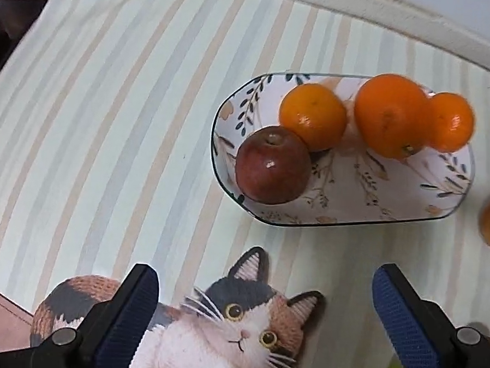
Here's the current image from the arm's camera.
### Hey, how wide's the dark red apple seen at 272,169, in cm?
The dark red apple seen at 272,169: about 6.0 cm.

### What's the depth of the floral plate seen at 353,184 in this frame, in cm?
It's 32.1 cm away.

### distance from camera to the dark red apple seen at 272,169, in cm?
25.9 cm.

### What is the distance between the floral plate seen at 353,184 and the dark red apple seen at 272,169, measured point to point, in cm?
That's roughly 10.4 cm.

